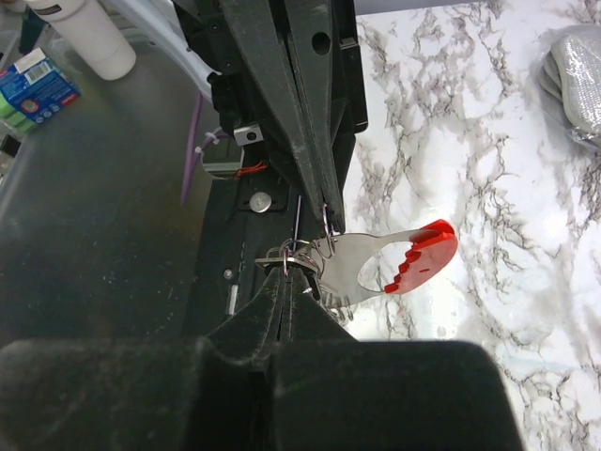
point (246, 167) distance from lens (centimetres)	50.5
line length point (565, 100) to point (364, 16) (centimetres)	33.0
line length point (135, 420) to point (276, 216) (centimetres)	44.4
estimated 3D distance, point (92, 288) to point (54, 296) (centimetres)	5.8
